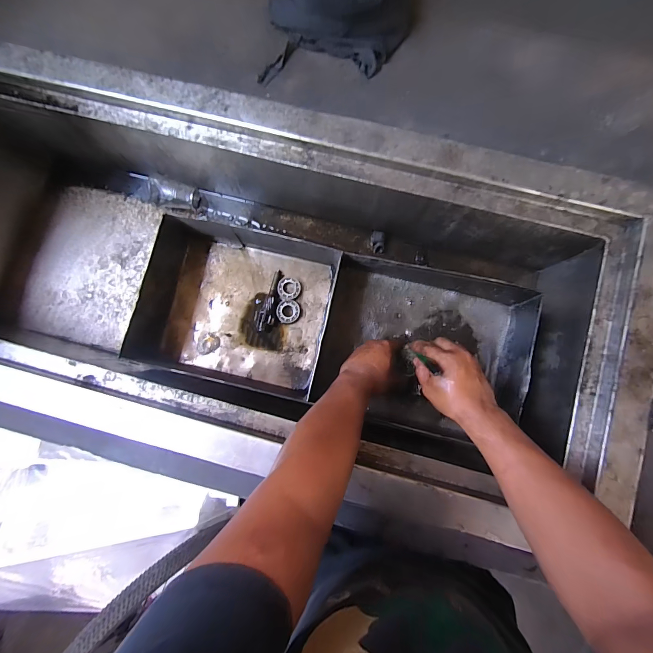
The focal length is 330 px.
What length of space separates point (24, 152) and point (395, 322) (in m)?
0.827

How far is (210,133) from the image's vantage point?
21.07 inches

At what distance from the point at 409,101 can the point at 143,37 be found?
0.437 m

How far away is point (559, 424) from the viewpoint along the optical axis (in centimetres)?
49.4

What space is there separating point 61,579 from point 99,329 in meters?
0.910

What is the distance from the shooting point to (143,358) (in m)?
0.617

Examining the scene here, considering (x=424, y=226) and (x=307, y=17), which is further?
(x=424, y=226)

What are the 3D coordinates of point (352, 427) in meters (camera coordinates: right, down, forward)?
(0.034, 0.130, 0.426)

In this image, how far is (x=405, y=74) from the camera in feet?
1.640

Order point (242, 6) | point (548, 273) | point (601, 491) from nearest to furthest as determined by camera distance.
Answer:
point (601, 491)
point (242, 6)
point (548, 273)

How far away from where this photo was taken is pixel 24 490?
0.972m

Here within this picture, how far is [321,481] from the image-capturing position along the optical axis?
34.0 centimetres

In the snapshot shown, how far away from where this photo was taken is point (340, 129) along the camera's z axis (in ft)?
1.622

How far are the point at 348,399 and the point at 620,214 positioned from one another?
48.1 centimetres

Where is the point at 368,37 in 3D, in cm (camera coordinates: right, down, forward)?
(6.0, -41.5, 47.7)

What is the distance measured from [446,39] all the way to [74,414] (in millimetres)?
957

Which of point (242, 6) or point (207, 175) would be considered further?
point (207, 175)

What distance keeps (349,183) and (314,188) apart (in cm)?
7.2

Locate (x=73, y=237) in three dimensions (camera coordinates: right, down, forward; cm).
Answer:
(-54.0, -19.0, 71.1)

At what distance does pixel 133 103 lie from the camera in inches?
20.94

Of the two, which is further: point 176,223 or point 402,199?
point 176,223

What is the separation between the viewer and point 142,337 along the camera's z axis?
23.82 inches

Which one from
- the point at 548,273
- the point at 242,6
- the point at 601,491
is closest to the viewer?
the point at 601,491
